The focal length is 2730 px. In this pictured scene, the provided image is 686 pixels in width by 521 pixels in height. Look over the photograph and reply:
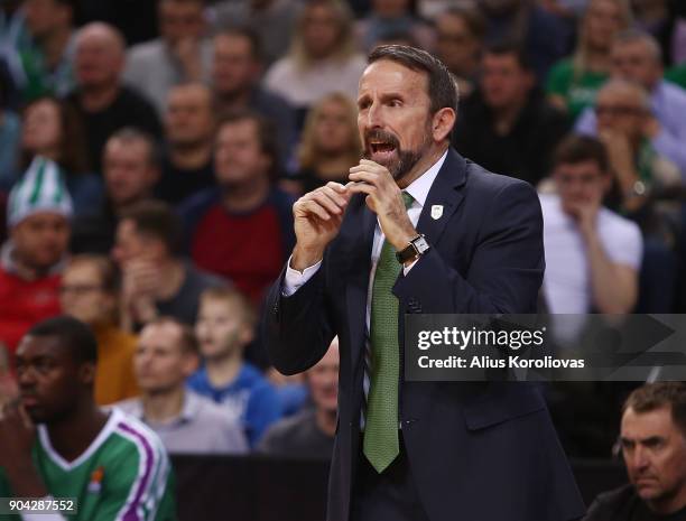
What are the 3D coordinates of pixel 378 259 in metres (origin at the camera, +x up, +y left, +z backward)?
(0.00, -0.08, -6.23)

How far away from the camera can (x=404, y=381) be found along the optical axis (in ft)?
19.6

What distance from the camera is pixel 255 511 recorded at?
34.4ft

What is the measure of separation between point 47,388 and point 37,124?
804cm

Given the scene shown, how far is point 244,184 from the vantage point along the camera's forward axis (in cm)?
1498

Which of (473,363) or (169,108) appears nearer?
(473,363)

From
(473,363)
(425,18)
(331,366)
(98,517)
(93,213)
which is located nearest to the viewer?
(473,363)

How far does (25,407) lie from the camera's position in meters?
8.62

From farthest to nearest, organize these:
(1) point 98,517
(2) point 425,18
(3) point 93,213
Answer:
(2) point 425,18
(3) point 93,213
(1) point 98,517

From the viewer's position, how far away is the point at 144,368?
1214 cm

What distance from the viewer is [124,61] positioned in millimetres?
18781

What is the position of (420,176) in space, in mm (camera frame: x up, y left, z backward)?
(192, -178, -6246)

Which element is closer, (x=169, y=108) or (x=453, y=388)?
(x=453, y=388)

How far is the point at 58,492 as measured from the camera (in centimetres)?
850

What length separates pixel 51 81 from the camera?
19.5 metres

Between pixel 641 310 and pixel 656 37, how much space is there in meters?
5.73

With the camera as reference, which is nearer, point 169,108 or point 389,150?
point 389,150

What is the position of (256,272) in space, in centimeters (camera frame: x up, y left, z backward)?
(-7, 47, -1471)

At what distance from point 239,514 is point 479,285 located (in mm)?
4749

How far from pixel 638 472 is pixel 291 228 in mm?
6385

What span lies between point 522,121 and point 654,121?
3.49 ft

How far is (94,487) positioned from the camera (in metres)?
8.49

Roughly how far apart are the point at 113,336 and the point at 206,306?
1.59ft
